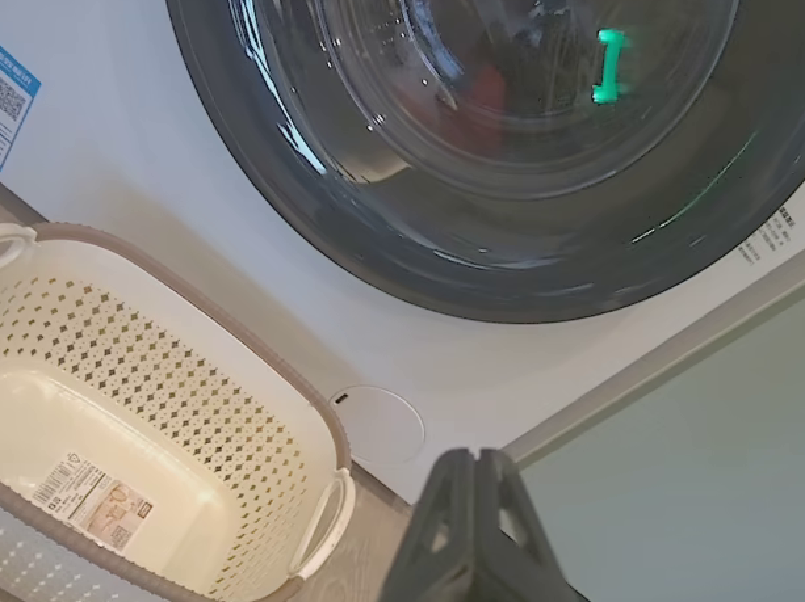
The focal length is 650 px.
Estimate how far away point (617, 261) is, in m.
0.512
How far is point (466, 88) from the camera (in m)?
0.504
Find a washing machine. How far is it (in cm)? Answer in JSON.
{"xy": [470, 150], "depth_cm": 52.2}
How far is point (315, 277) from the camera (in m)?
0.602
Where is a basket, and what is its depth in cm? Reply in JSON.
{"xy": [108, 451], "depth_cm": 55.4}
